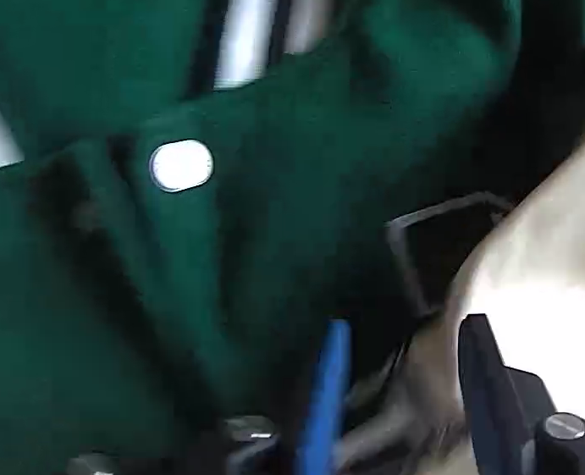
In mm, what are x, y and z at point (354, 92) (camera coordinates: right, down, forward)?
(18, -44, 155)

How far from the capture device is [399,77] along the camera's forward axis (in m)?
0.153

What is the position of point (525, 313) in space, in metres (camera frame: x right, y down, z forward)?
(0.070, 0.025, 0.147)

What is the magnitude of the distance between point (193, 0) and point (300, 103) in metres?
0.052

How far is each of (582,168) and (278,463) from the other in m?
0.116

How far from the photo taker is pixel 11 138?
0.466ft

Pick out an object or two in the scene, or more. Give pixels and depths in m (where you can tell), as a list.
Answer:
- green varsity jacket (35, 212): 0.144 m
- cream sleeve (569, 203): 0.136 m
- white snap button (179, 165)

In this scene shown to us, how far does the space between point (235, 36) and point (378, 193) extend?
0.067 meters

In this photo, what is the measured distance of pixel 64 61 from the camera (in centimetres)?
14.4

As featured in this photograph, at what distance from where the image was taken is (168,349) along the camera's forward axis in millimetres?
148

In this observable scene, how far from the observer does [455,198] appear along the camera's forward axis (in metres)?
0.164

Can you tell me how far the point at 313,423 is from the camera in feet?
0.282

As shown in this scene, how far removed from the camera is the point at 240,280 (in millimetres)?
152

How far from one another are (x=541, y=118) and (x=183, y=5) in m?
0.130

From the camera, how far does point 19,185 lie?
143 mm
